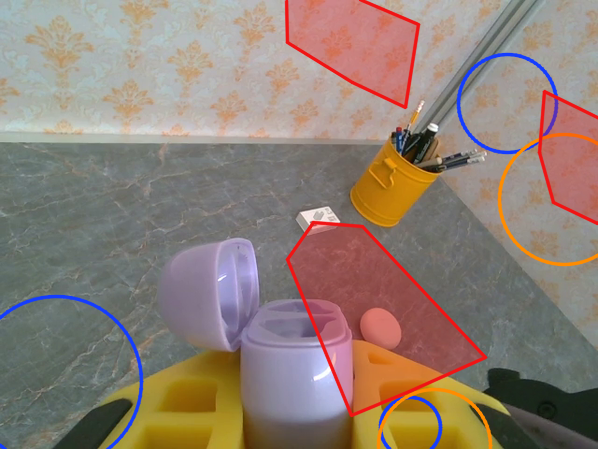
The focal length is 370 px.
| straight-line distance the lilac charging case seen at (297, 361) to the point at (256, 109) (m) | 0.559 |
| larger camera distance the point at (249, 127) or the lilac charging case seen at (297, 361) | point at (249, 127) |
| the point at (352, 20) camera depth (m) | 0.533 |
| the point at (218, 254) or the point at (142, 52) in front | point at (218, 254) |
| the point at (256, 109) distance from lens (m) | 0.578 |
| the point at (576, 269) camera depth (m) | 0.645 |
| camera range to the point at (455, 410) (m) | 0.062 |
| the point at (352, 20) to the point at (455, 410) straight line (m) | 0.579 |
